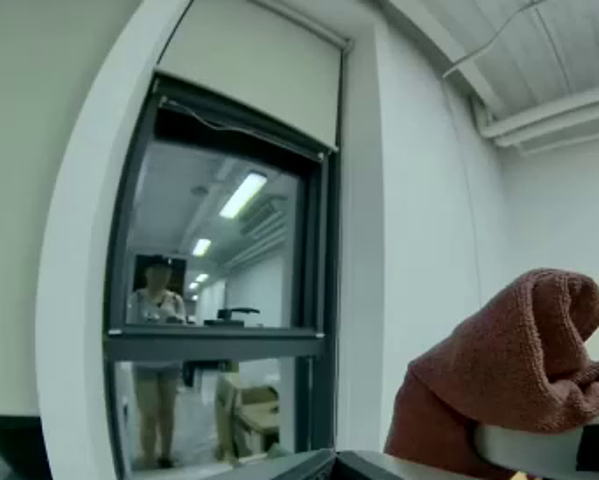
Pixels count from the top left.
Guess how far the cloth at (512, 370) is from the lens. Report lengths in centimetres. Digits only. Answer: 6.4
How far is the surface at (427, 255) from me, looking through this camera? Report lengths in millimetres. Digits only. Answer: 977
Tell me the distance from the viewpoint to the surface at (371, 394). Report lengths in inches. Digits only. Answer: 28.7
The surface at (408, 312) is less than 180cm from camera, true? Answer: yes
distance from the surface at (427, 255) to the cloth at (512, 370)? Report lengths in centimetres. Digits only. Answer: 100.7
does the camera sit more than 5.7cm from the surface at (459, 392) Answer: yes
